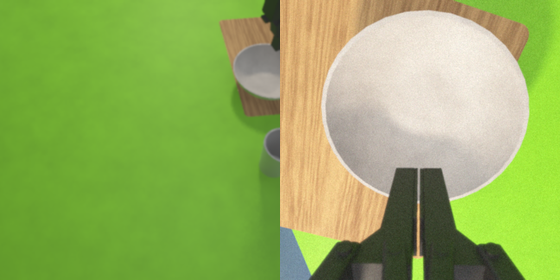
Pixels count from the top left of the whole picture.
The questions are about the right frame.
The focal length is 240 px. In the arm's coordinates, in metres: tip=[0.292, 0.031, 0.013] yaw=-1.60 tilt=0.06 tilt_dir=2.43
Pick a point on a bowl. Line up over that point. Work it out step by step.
Bowl: at (425, 102)
Going straight down, the gripper lands at: (423, 109)
Gap right in the picture ≈ 0.001 m
Gap up in the picture ≈ 0.007 m
Picture right, in the arm's axes = (cos(yaw), sin(yaw)) = (cos(-1.60), sin(-1.60)) = (-0.029, -1.000)
Picture up, in the arm's axes = (-sin(yaw), cos(yaw)) = (1.000, -0.029)
Move = gap right · picture right + gap up · picture up = 0.001 · (-0.029, -1.000) + 0.007 · (1.000, -0.029) = (0.007, -0.001) m
New position = tip + move = (0.292, 0.031) + (0.007, -0.001) = (0.299, 0.030) m
Length of the move = √(0.007² + (-0.001)²) = 0.007 m
Lined up already (within 0.02 m)? 0.007 < 0.02, so yes
